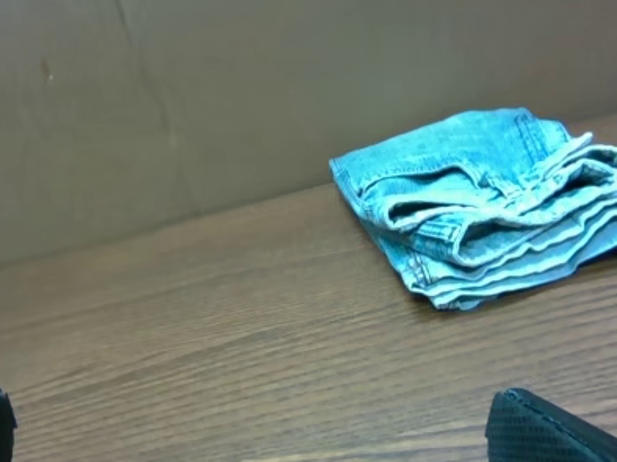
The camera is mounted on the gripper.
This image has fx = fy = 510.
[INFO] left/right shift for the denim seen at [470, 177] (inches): 7.5 right
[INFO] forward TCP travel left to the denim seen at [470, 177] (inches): 13.8
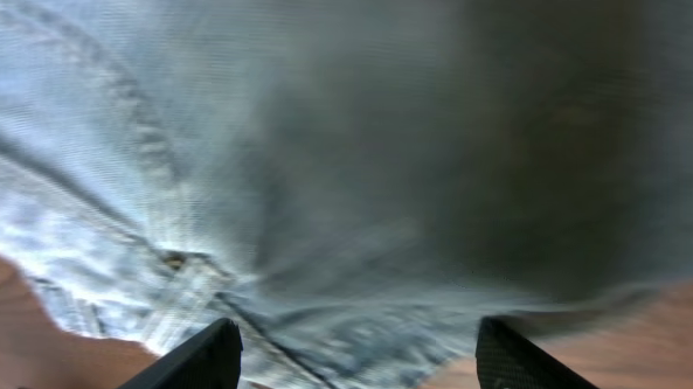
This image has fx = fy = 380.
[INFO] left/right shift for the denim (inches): 0.4 right
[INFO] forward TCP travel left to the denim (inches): 0.3
